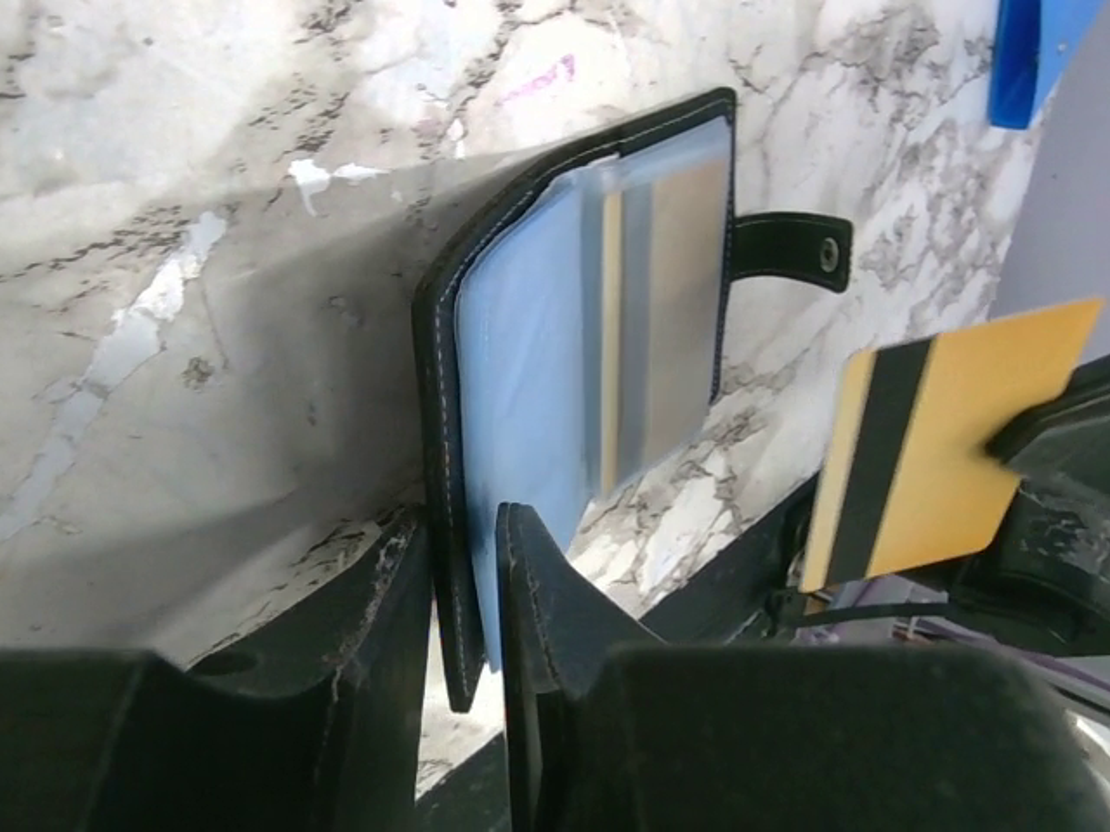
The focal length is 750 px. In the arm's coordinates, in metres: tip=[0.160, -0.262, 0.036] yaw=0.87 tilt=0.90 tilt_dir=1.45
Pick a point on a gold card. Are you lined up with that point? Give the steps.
Gold card: pixel (914, 493)
Where the gripper would land if lowered vertically: (466, 517)
Gap right in the image ≈ 0.094 m
Gap up in the image ≈ -0.010 m (measured in the arm's xy plane; from this camera angle, the point appears above the landing spot)
Image right, in the arm's axes = (cos(yaw), sin(yaw)) = (cos(0.87), sin(0.87)) = (0.645, 0.764)
Image up, in the arm's axes = (-sin(yaw), cos(yaw)) = (-0.764, 0.645)
Move = gap right × image right + gap up × image up = 0.094 × (0.645, 0.764) + (-0.010) × (-0.764, 0.645) = (0.068, 0.065) m
Goal = tip + move = (0.160, -0.262) + (0.068, 0.065) = (0.228, -0.197) m
Length of the move = √(0.068² + 0.065²) = 0.094 m
Lined up (within 0.02 m)? 0.094 ≥ 0.02, so no
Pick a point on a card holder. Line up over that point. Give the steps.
Card holder: pixel (573, 290)
Where the gripper would land if lowered vertically: (466, 517)
Gap right in the image ≈ 0.050 m
Gap up in the image ≈ 0.034 m
Image right, in the arm's axes = (cos(yaw), sin(yaw)) = (cos(0.87), sin(0.87)) = (0.645, 0.764)
Image up, in the arm's axes = (-sin(yaw), cos(yaw)) = (-0.764, 0.645)
Move = gap right × image right + gap up × image up = 0.050 × (0.645, 0.764) + 0.034 × (-0.764, 0.645) = (0.006, 0.060) m
Goal = tip + move = (0.160, -0.262) + (0.006, 0.060) = (0.166, -0.202) m
Length of the move = √(0.006² + 0.060²) = 0.060 m
Lined up already (within 0.02 m)? 0.060 ≥ 0.02, so no
